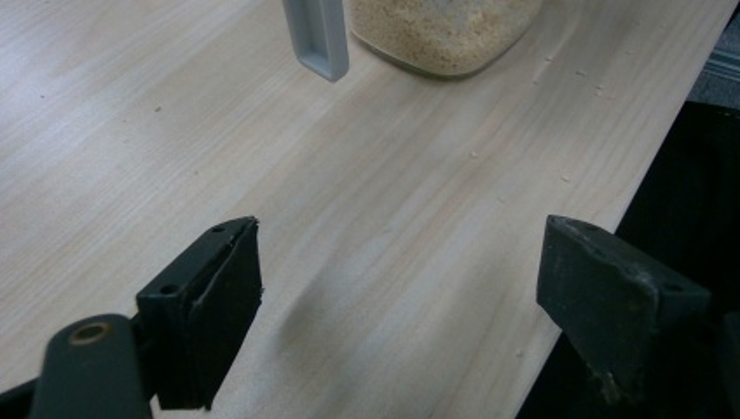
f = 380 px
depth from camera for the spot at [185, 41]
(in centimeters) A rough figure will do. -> Maybe 19 centimeters.
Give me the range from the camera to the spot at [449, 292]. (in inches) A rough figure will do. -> It's roughly 4 inches from the lens.
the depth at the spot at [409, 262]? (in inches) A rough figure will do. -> Close to 5 inches.
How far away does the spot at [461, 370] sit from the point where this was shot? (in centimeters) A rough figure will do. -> Around 10 centimeters.
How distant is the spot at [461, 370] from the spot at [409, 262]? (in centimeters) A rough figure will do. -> The distance is about 3 centimeters.
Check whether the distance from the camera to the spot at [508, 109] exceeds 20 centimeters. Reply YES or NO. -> NO
